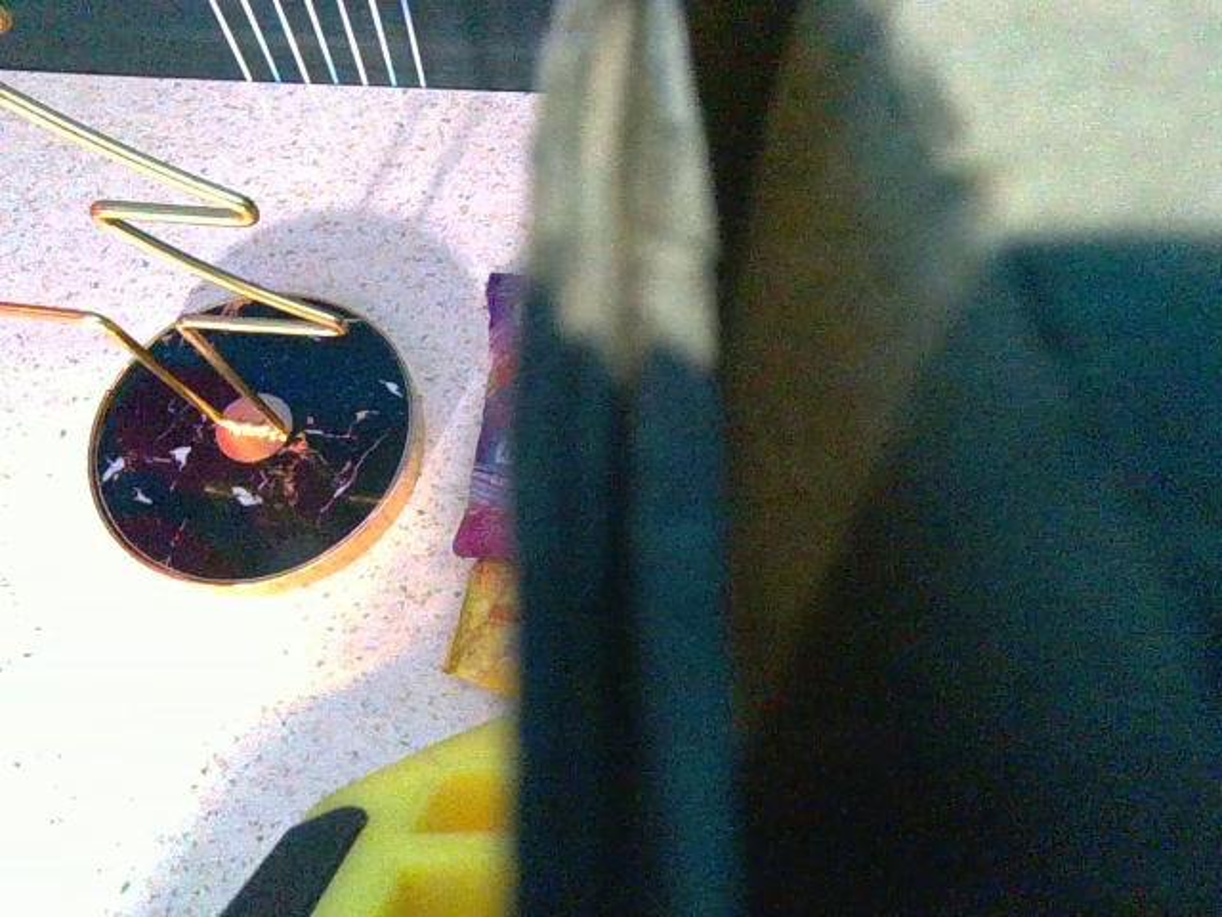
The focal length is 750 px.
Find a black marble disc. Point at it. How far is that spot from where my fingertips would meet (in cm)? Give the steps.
Where the fingertips would meet: at (621, 730), depth: about 9.3 cm
Black marble disc: at (205, 516), depth: about 33.9 cm
Forward = object depth - fingertip depth = 33.9 - 9.3 = 24.6 cm
Right of the fingertips: about -18.8 cm
Down from the fingertips: about -0.7 cm
Distance = sqrt(forward^2 + right^2 + down^2) = sqrt(24.6^2 + (-18.8)^2 + (-0.7)^2) = 31.0 cm
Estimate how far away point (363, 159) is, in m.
0.445
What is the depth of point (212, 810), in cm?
31.3
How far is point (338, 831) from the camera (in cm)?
6.1
